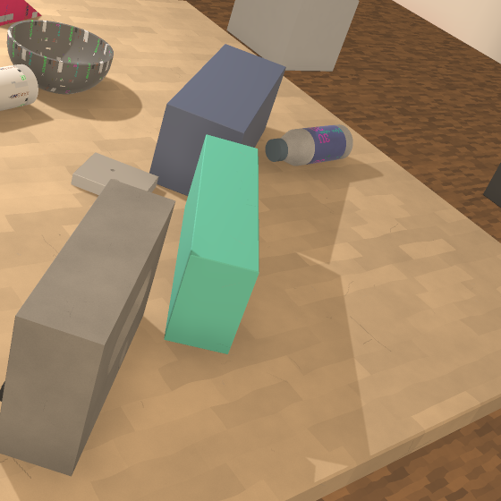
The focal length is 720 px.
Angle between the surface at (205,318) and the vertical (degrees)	0
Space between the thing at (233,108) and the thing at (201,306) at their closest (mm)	16
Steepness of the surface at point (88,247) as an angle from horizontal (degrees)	0
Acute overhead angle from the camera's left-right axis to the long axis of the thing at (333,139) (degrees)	40
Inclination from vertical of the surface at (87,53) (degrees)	20
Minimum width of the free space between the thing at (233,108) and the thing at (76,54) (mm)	123
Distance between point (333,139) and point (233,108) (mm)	212
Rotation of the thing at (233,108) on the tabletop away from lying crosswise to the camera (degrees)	77
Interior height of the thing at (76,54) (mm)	56
